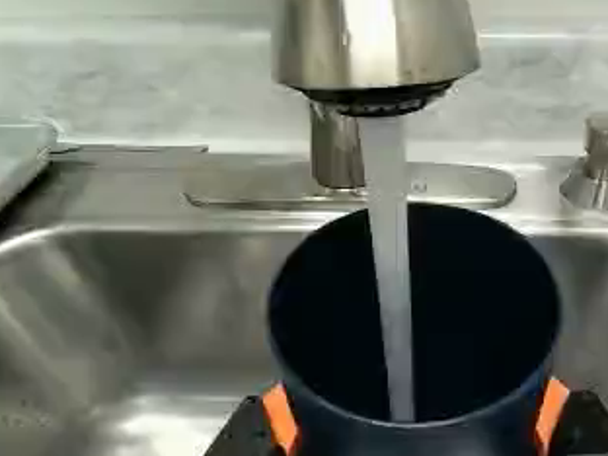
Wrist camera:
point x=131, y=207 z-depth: 0.410 m
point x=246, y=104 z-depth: 0.449 m
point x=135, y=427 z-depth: 0.463 m
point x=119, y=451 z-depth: 0.451 m
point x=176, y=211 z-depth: 0.396 m
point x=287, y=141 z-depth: 0.455 m
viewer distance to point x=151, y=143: 0.487 m
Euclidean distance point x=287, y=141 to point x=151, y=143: 0.127 m
